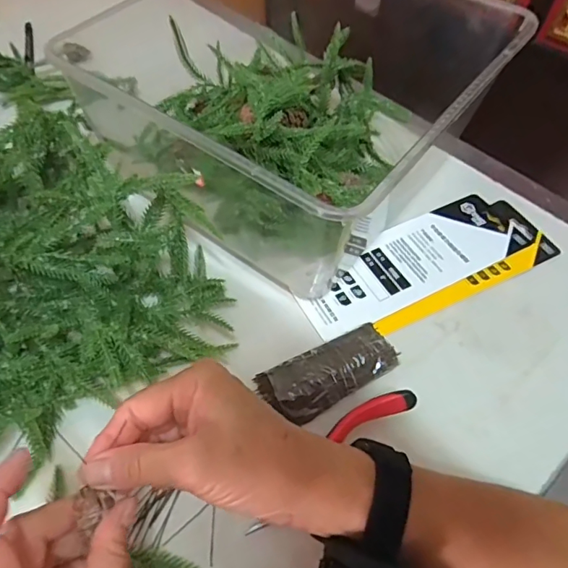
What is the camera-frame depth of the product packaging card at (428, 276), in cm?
43.4
